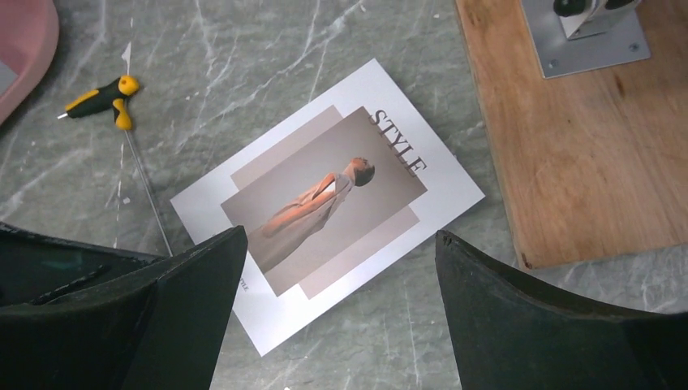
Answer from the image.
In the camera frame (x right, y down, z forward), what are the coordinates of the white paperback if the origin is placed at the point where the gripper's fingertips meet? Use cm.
(0.1, -2.4, 14.6)
